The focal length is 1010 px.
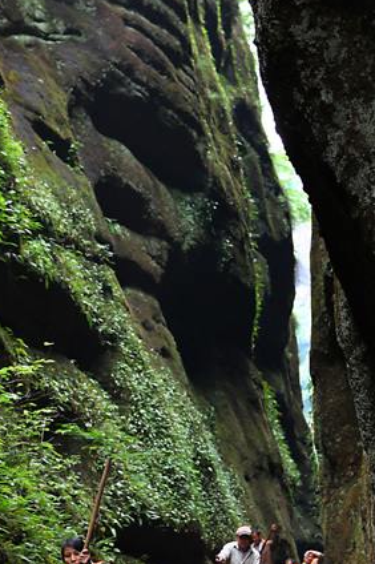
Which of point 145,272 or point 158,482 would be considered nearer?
point 158,482

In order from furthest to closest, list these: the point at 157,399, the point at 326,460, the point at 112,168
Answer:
the point at 112,168, the point at 157,399, the point at 326,460

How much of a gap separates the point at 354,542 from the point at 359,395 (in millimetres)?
8689

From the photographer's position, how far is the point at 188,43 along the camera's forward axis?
2976cm

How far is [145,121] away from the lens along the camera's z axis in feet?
86.3

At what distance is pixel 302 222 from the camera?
192ft

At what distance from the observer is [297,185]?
56.4 m

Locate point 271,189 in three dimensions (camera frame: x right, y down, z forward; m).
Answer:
(3.08, -3.36, 38.11)

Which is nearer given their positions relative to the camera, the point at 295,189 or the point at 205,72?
the point at 205,72

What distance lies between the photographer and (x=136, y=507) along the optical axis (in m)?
17.1

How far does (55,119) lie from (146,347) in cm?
547

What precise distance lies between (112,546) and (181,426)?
5833mm

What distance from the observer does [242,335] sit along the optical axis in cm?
3119

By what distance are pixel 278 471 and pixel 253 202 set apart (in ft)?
31.2

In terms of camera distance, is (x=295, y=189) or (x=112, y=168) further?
(x=295, y=189)

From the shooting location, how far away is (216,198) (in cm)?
2842

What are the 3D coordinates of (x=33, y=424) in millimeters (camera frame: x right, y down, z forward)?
(-2225, 2071, 14475)

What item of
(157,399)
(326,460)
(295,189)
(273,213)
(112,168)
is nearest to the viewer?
(326,460)

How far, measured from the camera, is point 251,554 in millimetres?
13544

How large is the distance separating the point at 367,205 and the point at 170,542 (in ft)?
42.8

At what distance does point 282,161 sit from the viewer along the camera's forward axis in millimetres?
50728

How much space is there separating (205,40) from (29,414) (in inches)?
831

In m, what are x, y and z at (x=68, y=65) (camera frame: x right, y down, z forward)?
(-2.87, -5.15, 24.63)
